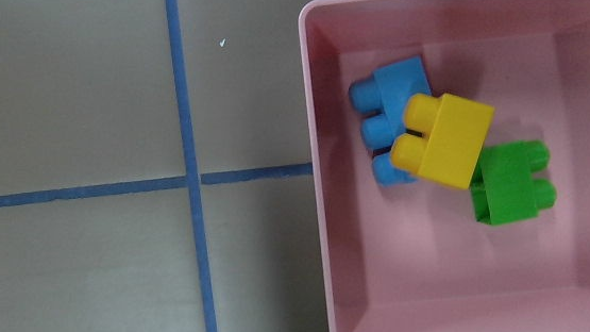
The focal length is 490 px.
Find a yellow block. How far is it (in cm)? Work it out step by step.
Pixel: (453, 122)
Edge pixels: (428, 178), (454, 96)
Size in pixels = √((454 - 428)² + (178 - 96)²) = 86 px
Physical size ≈ 6.1 cm
Depth = focal length × physical size / size in pixels = 490 × 6.1 / 86 = 34.8 cm
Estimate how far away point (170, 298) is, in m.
0.437
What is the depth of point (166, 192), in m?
0.432
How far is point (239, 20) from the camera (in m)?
0.421
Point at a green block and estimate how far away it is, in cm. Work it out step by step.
Pixel: (508, 196)
Edge pixels: (504, 144), (518, 220)
Size in pixels = √((518 - 504)² + (220 - 144)²) = 77 px
Physical size ≈ 6.0 cm
Depth = focal length × physical size / size in pixels = 490 × 6.0 / 77 = 38.2 cm
